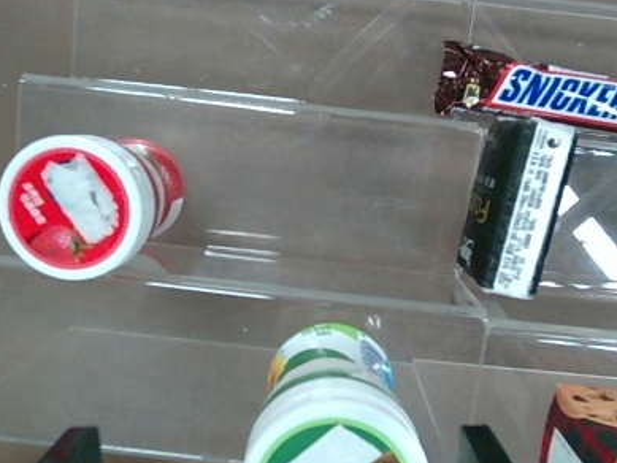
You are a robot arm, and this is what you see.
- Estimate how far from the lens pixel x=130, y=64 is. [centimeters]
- 38.6 centimeters.
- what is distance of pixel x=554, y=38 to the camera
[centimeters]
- 37.8 centimeters.
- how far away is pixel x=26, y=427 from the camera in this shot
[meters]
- 0.259 meters.
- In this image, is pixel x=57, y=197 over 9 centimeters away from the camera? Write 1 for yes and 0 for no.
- 1
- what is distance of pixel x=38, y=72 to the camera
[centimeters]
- 38.9 centimeters.
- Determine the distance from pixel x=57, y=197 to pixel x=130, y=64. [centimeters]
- 18.6 centimeters.
